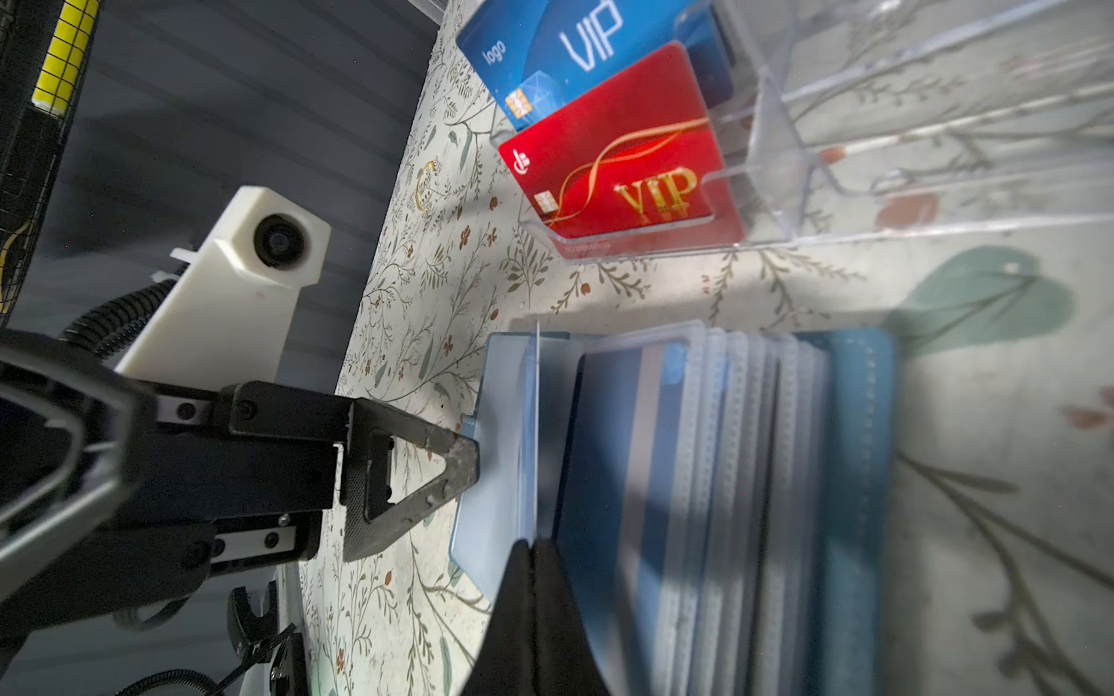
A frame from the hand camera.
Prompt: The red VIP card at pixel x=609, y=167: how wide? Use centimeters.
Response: 5.4

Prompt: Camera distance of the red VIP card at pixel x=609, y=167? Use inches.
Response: 5.1

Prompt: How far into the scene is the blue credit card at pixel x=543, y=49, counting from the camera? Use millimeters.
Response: 125

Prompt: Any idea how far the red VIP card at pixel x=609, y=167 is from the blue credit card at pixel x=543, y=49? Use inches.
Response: 1.6

